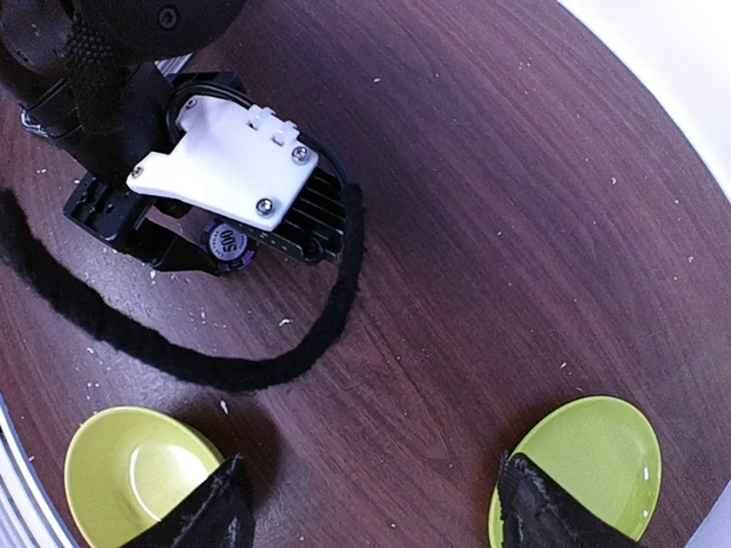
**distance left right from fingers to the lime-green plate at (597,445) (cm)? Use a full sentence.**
The lateral move that lines the hand up with the lime-green plate at (597,445) is 16.5 cm right.

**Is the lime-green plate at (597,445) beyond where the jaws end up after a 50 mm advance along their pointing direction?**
yep

